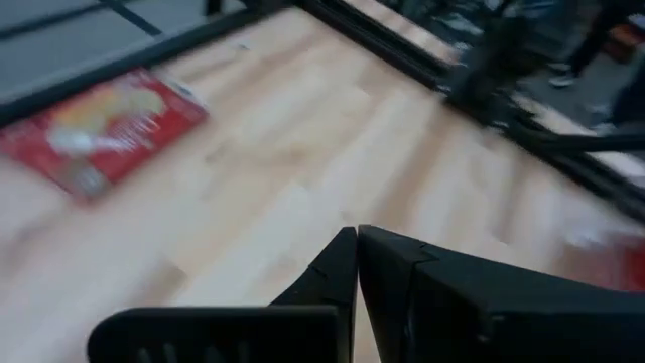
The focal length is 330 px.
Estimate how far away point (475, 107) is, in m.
0.571
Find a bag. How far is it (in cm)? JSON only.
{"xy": [101, 127], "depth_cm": 33.5}
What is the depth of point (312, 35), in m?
0.601
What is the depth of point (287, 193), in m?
0.377
